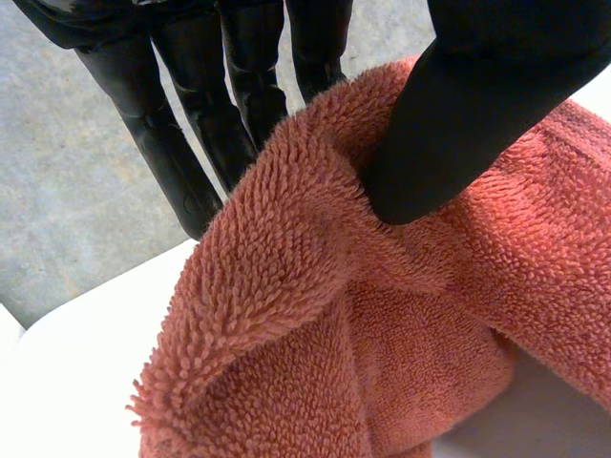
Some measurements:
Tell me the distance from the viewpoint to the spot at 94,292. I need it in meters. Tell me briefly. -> Relative to the camera, the spot at 94,292 sits at a depth of 0.609 m.
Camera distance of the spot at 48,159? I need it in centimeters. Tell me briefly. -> Measured from the camera, the spot at 48,159 is 55.4 cm away.
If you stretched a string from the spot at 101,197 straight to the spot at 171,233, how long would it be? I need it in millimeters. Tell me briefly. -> Measured point to point, the spot at 101,197 and the spot at 171,233 are 122 mm apart.
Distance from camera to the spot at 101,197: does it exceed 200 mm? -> yes
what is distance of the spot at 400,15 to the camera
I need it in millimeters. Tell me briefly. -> In this image, the depth of the spot at 400,15 is roughly 699 mm.
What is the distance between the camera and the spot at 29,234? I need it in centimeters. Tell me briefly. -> The spot at 29,234 sits 57.1 cm from the camera.
